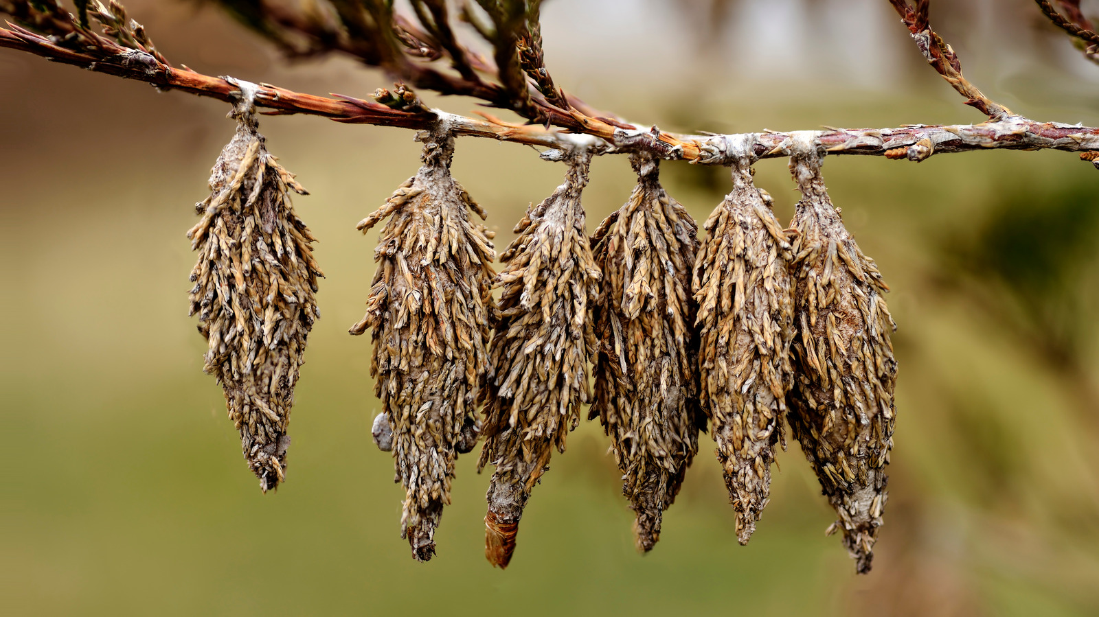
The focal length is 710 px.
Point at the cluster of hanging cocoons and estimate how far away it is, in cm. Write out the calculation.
Pixel: (562, 323)
Endpoints: (194, 290), (891, 373)
Apparent size = sqrt((891 - 194)^2 + (373 - 290)^2) = 702 px
Physical size: about 7.2 cm
Depth = focal length * physical size / apparent size = 710 * 7.2 / 702 = 7.3 cm
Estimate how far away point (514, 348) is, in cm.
7.3
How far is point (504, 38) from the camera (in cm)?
5.7
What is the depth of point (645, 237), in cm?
7.2
